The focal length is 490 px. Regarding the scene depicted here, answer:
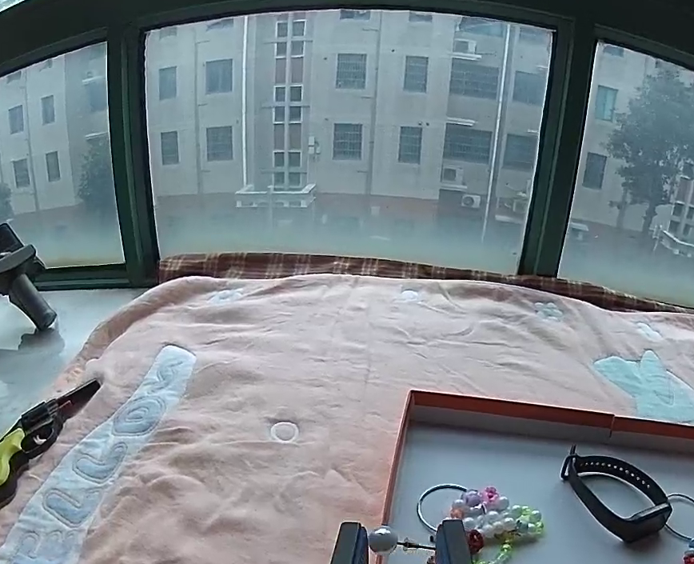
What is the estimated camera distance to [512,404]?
0.385 metres

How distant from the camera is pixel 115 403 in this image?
0.433m

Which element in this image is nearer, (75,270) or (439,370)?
(439,370)

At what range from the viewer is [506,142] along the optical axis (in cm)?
63.2

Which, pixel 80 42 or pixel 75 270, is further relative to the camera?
pixel 75 270

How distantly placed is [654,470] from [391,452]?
232 mm

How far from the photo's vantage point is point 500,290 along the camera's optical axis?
0.640m

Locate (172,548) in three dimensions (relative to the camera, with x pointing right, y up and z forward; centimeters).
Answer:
(-12.4, -17.0, 28.1)

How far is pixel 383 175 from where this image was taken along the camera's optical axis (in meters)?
0.680

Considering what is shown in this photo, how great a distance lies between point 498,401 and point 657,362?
28.0 cm

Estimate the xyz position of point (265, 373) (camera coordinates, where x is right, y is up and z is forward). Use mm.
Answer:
(-81, -88, 477)

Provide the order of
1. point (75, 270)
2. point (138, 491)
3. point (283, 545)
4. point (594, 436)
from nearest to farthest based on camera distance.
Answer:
point (283, 545) → point (138, 491) → point (594, 436) → point (75, 270)

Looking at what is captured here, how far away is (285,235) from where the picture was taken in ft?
2.406

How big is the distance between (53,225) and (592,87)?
86.7 centimetres

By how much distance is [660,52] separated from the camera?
51.7 cm

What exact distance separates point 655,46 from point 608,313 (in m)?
0.390

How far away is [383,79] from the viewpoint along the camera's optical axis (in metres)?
0.626

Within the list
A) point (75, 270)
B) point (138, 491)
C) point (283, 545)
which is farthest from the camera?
point (75, 270)

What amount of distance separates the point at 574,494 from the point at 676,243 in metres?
0.510

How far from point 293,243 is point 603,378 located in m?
0.470

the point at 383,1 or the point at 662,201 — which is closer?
the point at 383,1

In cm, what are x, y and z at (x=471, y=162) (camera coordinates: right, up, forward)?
(16.4, 17.1, 65.3)

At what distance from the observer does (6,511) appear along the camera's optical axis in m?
0.308
